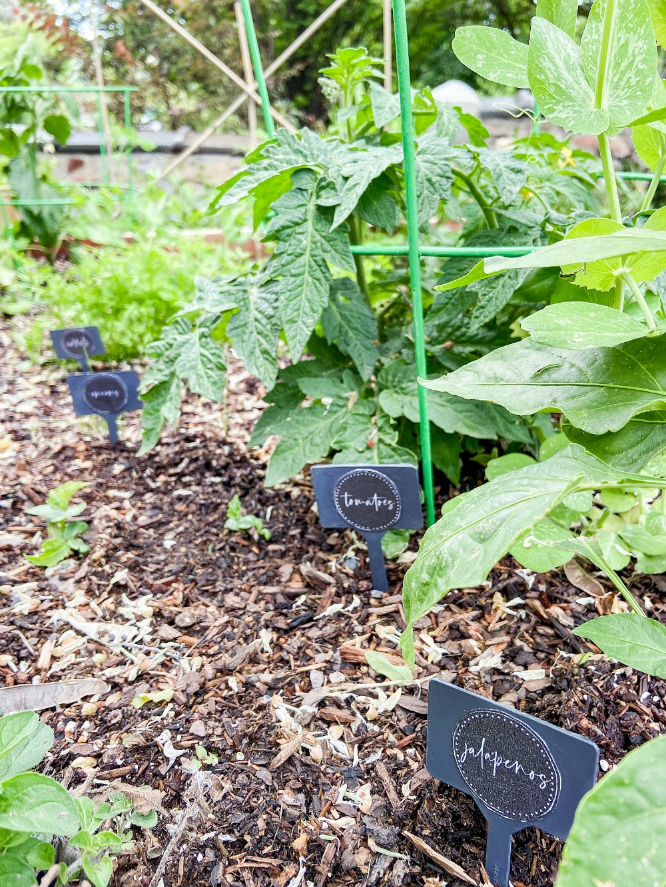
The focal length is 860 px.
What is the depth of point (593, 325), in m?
0.310
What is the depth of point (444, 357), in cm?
52.6
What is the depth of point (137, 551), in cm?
56.7
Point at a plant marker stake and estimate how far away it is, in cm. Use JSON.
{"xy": [369, 505], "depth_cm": 48.0}
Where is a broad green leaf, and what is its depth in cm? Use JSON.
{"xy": [482, 533], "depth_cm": 31.6}
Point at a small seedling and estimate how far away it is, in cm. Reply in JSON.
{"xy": [60, 525], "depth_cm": 57.5}
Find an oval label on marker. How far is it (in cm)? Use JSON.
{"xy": [506, 766], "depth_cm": 34.7}
